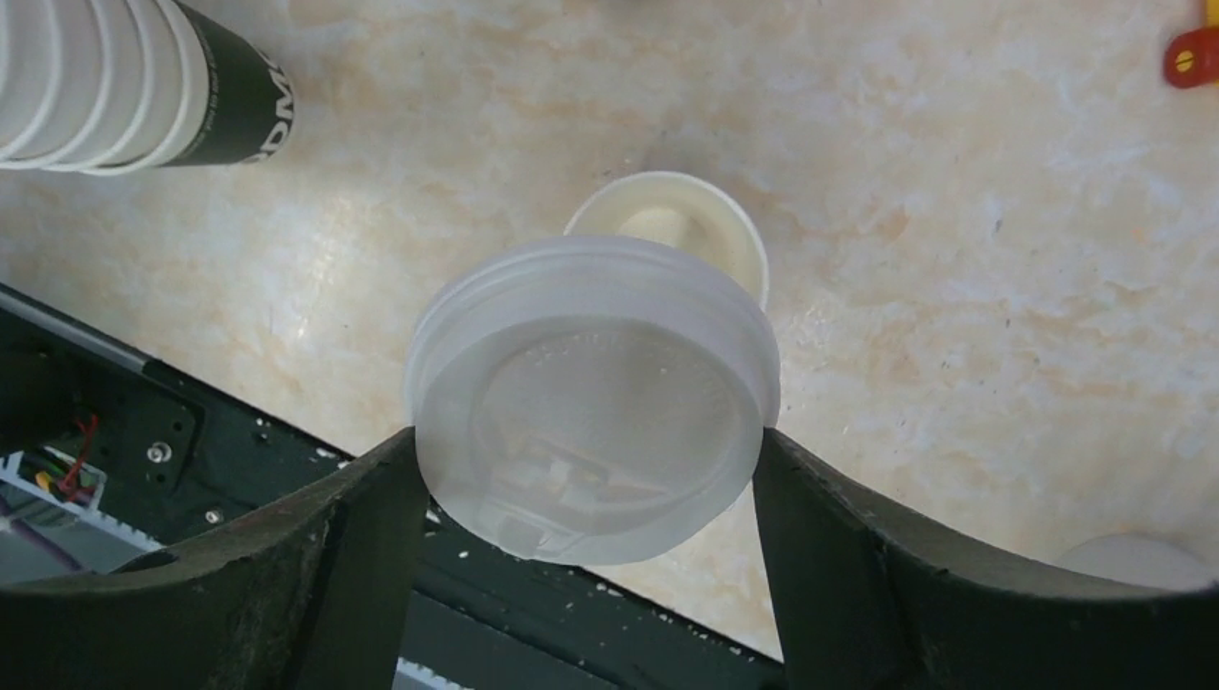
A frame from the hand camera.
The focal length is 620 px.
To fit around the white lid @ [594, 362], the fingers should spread 8.0 cm.
